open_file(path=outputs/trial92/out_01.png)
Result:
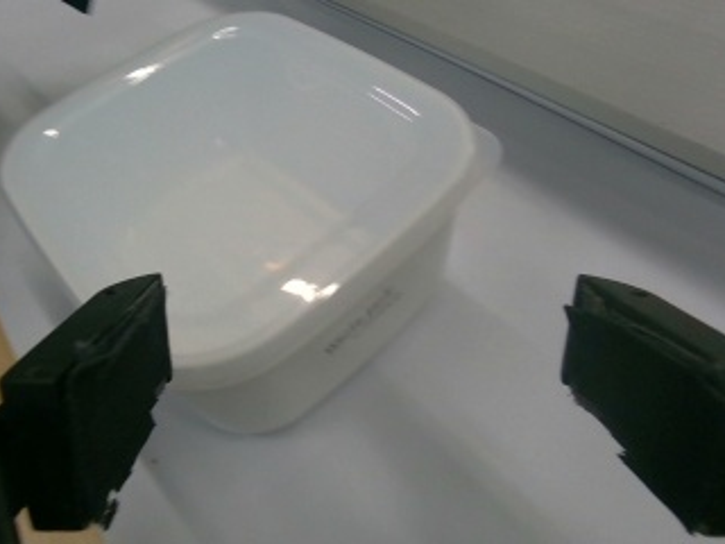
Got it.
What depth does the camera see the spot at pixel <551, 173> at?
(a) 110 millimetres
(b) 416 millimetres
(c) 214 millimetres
(c) 214 millimetres

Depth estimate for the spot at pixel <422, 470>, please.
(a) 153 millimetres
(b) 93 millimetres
(a) 153 millimetres

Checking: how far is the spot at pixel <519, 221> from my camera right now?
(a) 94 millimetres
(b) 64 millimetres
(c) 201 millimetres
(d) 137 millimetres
(c) 201 millimetres

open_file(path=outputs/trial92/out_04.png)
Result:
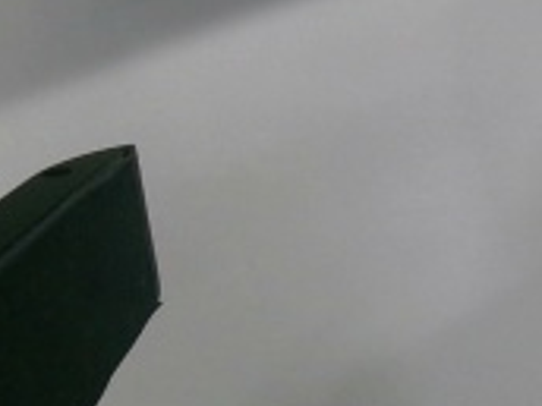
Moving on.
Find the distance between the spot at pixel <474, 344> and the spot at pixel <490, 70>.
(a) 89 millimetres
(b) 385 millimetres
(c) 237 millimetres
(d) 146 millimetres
(a) 89 millimetres

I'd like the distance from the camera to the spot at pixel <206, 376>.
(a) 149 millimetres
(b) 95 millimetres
(a) 149 millimetres

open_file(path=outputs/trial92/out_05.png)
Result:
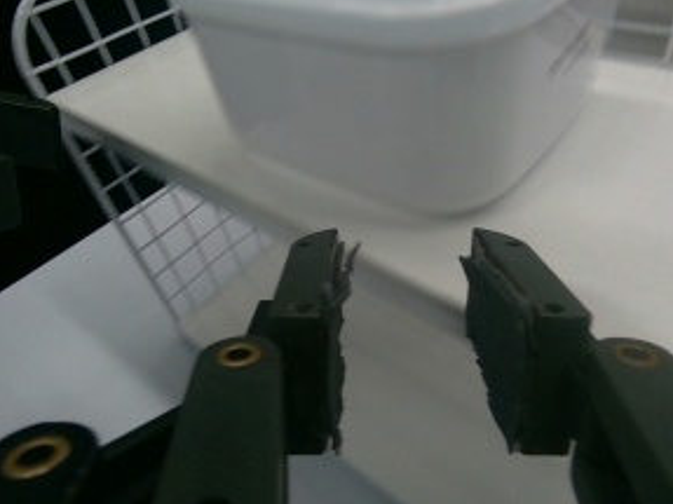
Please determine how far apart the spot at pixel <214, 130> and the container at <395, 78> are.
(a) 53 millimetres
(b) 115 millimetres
(b) 115 millimetres

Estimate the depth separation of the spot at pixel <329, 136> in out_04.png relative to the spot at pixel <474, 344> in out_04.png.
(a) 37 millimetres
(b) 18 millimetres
(a) 37 millimetres

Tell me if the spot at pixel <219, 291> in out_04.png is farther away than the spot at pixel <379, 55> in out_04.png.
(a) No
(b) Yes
(a) No

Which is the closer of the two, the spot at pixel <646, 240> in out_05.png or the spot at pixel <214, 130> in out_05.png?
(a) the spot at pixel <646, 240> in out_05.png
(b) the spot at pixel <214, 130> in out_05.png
(a) the spot at pixel <646, 240> in out_05.png

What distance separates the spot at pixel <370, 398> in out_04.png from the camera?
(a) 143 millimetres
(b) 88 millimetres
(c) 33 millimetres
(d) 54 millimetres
(a) 143 millimetres

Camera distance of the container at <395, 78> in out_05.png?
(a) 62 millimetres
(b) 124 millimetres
(b) 124 millimetres

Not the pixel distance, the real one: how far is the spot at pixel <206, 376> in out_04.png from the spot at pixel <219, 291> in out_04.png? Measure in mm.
20 millimetres

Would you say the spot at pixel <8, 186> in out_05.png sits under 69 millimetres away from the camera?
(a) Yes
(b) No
(b) No

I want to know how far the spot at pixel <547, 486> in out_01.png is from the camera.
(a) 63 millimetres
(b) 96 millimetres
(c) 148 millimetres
(c) 148 millimetres

